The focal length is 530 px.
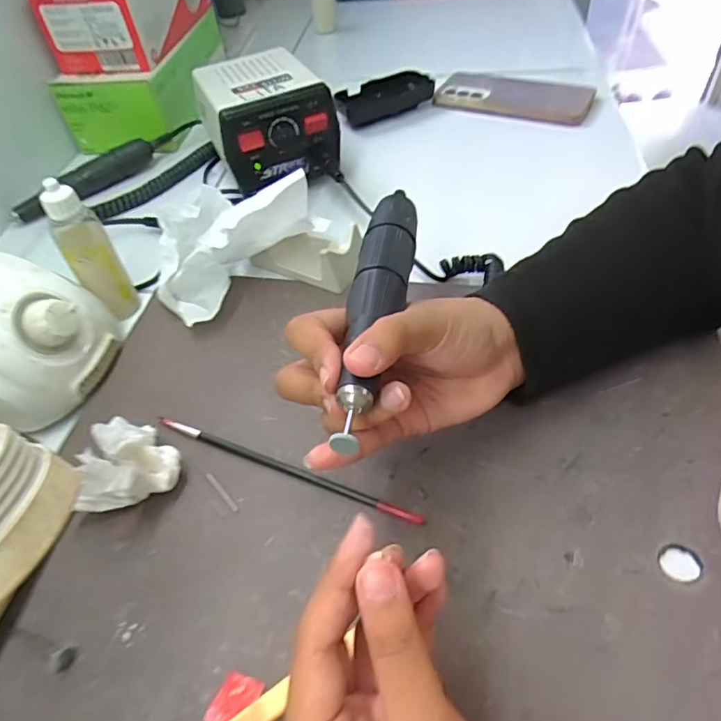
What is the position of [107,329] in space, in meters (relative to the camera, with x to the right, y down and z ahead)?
(-0.172, -0.021, 0.357)

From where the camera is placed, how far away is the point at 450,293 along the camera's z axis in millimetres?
392

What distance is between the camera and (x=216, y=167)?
0.527 metres

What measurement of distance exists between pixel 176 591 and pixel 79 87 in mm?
504

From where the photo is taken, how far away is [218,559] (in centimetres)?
26.9

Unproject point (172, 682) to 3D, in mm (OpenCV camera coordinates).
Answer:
(-84, 143, 235)

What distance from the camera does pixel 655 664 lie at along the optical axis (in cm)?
22.6

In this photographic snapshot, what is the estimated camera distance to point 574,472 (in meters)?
0.287

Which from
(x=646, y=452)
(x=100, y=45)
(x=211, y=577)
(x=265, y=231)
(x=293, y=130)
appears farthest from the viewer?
(x=100, y=45)

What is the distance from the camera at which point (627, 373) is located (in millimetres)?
322

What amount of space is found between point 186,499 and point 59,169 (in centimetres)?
46.6

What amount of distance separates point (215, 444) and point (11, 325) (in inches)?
5.42

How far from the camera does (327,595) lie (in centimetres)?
17.8

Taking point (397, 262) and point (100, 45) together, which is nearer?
point (397, 262)

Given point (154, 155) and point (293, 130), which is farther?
point (154, 155)

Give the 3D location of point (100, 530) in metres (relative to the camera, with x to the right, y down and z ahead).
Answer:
(-0.140, 0.092, 0.283)

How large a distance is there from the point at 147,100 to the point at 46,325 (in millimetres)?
320

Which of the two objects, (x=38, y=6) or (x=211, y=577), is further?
(x=38, y=6)

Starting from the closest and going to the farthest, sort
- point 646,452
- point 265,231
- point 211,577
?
point 211,577 < point 646,452 < point 265,231

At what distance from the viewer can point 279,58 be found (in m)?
0.481

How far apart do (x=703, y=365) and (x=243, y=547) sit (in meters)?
0.292

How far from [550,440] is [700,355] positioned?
11.9 centimetres

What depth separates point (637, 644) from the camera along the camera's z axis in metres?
0.230
